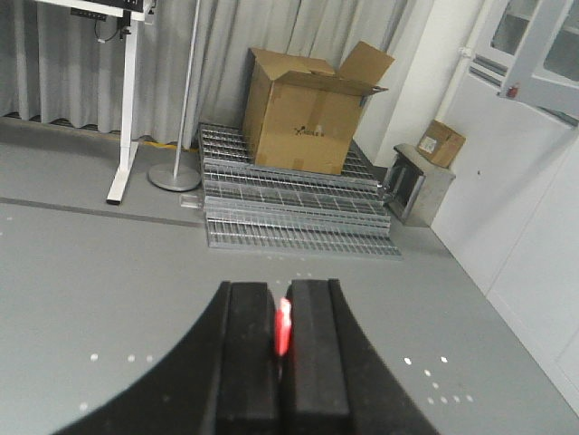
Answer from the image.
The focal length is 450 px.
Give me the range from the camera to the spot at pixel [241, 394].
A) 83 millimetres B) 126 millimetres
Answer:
A) 83 millimetres
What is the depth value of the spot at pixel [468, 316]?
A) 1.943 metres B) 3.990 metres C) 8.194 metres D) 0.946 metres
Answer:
A) 1.943 metres
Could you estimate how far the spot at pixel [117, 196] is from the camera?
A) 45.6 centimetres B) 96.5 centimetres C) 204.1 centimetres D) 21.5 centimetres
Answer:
C) 204.1 centimetres
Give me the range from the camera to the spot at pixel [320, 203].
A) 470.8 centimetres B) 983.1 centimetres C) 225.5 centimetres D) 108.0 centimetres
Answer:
C) 225.5 centimetres
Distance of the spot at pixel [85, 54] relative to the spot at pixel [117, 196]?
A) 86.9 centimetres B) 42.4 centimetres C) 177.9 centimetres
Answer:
A) 86.9 centimetres
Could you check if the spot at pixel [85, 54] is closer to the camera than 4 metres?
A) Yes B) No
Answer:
A) Yes
